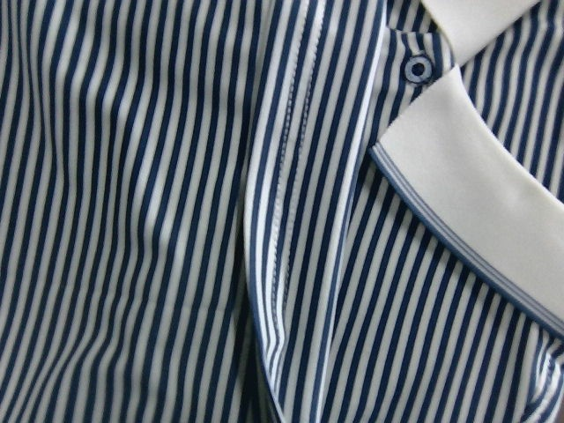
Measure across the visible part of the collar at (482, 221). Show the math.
Physical size ≈ 4.1 cm
Edges: (449, 247), (536, 181)
Size in the image = sqrt((536 - 449)^2 + (247 - 181)^2) = 109 px
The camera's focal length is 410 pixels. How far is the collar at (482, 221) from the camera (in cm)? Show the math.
Depth = focal length * physical size / size in the image = 410 * 4.1 / 109 = 15.4 cm
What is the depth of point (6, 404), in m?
0.148
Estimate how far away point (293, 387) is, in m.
0.148
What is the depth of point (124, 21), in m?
0.158
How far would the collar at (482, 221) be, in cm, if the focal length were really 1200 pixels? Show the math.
Depth = focal length * physical size / size in the image = 1200 * 4.1 / 109 = 45.1 cm
